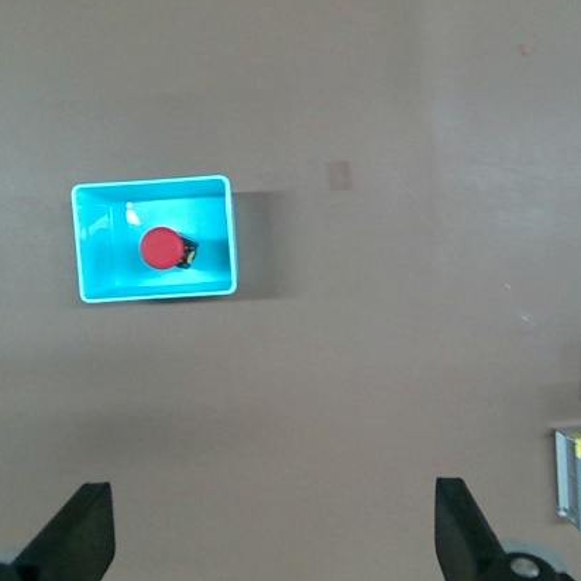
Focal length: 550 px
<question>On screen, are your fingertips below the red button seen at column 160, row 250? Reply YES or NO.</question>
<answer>YES.</answer>
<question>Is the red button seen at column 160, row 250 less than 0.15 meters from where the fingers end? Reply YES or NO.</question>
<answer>NO.</answer>
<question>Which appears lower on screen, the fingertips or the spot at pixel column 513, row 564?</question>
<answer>The spot at pixel column 513, row 564.</answer>
